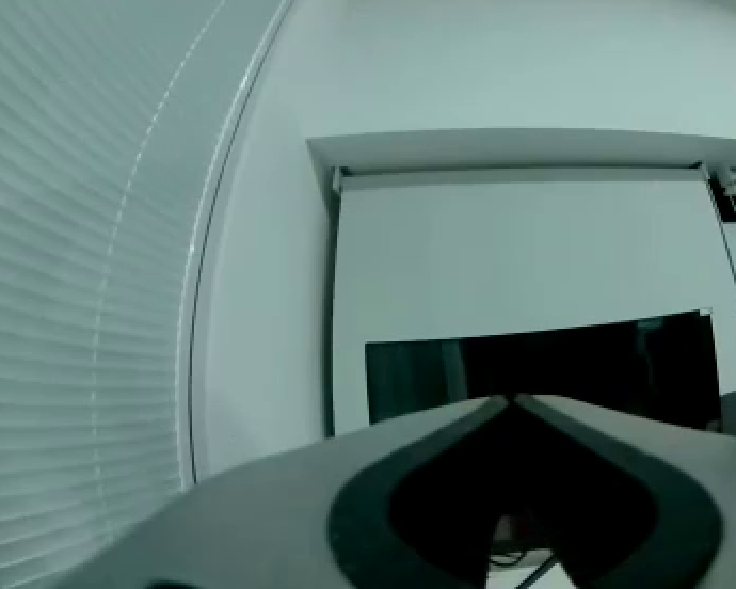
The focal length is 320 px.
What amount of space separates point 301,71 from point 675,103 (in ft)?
3.774

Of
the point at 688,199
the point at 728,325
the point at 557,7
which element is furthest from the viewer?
the point at 557,7

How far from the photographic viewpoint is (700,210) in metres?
0.627

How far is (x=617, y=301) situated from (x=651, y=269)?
0.157 meters

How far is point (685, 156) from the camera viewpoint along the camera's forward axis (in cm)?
63.0

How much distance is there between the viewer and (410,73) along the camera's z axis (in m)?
0.837

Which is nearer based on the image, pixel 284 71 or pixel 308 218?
pixel 284 71

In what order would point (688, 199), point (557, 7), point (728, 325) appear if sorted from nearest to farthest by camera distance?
point (728, 325) → point (688, 199) → point (557, 7)

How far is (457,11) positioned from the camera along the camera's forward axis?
2.830ft

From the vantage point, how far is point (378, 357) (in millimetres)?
520

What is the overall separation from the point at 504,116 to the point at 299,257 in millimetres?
662

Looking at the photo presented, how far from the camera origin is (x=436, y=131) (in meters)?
0.775

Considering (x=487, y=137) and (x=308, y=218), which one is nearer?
(x=487, y=137)

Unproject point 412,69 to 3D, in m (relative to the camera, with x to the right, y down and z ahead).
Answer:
(0.089, -0.671, 0.837)

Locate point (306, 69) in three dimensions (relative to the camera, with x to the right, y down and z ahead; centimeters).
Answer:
(-21.5, -60.7, 81.6)

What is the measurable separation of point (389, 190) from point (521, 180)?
1.302 feet

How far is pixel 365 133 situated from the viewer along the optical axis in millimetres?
823

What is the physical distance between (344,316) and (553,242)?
605 mm

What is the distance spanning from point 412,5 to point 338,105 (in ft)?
1.823

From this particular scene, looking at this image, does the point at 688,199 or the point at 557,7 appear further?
the point at 557,7

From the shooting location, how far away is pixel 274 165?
2.432 feet

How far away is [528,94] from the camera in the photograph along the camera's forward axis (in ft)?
2.353

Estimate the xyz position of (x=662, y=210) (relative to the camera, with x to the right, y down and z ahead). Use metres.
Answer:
(0.871, -0.241, 0.673)
